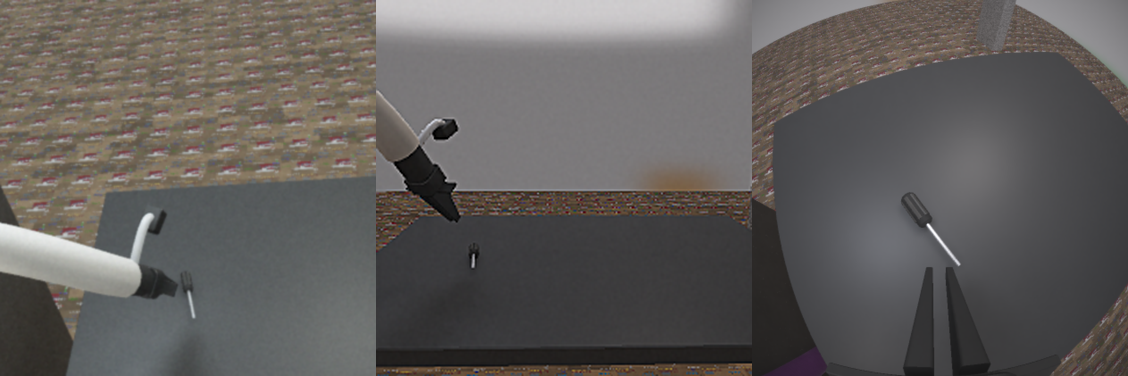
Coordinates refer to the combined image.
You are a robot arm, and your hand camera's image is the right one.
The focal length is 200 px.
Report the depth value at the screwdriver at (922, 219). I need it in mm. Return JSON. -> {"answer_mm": 249}
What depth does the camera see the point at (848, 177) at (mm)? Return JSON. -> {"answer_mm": 286}
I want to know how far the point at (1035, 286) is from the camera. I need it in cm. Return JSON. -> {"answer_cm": 24.1}
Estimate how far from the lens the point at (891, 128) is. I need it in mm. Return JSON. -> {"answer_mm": 327}
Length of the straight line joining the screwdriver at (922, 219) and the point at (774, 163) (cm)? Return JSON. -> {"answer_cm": 30.6}
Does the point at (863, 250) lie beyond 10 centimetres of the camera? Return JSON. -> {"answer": true}
